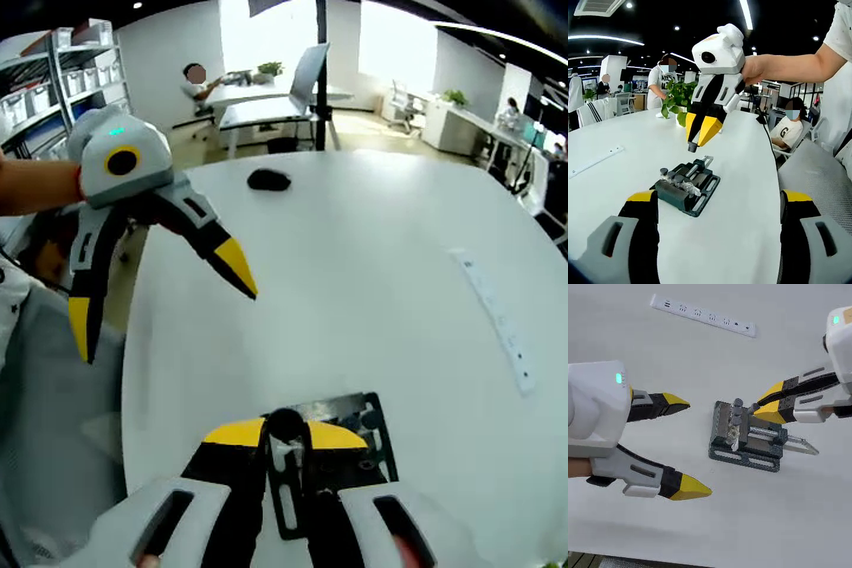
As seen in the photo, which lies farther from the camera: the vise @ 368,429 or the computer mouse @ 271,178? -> computer mouse
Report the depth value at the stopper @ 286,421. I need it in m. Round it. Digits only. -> 0.11
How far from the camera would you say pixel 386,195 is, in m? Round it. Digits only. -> 0.51
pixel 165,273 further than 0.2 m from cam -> Yes.
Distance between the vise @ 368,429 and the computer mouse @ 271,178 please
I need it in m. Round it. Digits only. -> 0.49
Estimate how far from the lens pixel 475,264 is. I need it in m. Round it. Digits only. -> 0.39
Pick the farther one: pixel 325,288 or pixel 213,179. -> pixel 213,179
